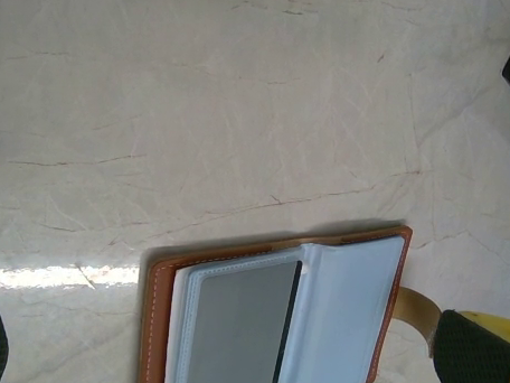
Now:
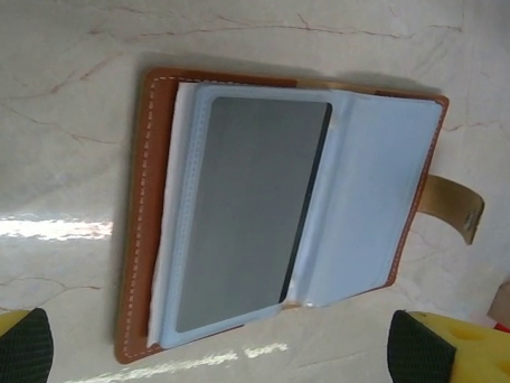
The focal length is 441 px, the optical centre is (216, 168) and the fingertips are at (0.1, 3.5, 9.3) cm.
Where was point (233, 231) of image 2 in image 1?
[222, 367]
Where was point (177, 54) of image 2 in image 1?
[174, 245]
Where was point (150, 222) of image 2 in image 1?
[156, 369]
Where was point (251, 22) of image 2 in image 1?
[232, 210]
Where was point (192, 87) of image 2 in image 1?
[186, 272]
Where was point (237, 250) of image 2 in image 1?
[227, 380]
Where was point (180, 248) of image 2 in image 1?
out of view
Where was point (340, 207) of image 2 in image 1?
[316, 331]
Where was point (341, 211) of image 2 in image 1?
[317, 333]
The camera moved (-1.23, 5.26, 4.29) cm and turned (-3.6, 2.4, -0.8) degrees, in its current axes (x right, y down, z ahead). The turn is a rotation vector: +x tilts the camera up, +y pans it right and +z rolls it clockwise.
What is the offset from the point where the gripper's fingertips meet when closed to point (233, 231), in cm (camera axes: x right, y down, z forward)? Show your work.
Same point in image 1: (222, 367)
Lens distortion: small
Without the rotation = (222, 367) rotated by (3.6, -2.4, 0.8) degrees = (201, 335)
Disparity in y = 335 - 231 = 104 px
Pixels from centre = 335 - 168 = 167 px
Depth = (focal length * move down - pixels from centre * move ahead) / disparity = (441 * 5.26 - 167 * 4.29) / 104 = (2319.66 - 716.43) / 104 = 1603.23 / 104 = 15.4 cm
Right of the camera = (x - centre x) * depth / focal length = (233 - 216) * 15.4 / 441 = 0.6 cm
Down from the camera = (y - centre y) * depth / focal length = (231 - 168) * 15.4 / 441 = 2.2 cm
From the fingertips = (right, down, depth) - fingertips = (0.6, 2.2, 15.4) - (0.1, 3.5, 9.3) = (0.5, -1.3, 6.1) cm
Between the fingers? no
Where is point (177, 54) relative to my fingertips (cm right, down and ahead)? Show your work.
Same point in image 1: (174, 245)
Lens distortion: small
Without the rotation = (174, 245) rotated by (3.6, -2.4, 0.8) degrees = (155, 216)
Disparity in y = 216 - 54 = 162 px
Pixels from centre = 216 - 168 = 48 px
Depth = (focal length * move down - pixels from centre * move ahead) / disparity = (441 * 5.26 - 48 * 4.29) / 162 = (2319.66 - 205.92) / 162 = 2113.74 / 162 = 13.0 cm
Right of the camera = (x - centre x) * depth / focal length = (177 - 216) * 13.0 / 441 = -1.1 cm
Down from the camera = (y - centre y) * depth / focal length = (54 - 168) * 13.0 / 441 = -3.4 cm
From the fingertips = (right, down, depth) - fingertips = (-1.1, -3.4, 13.0) - (0.1, 3.5, 9.3) = (-1.2, -6.9, 3.7) cm
Between the fingers? no
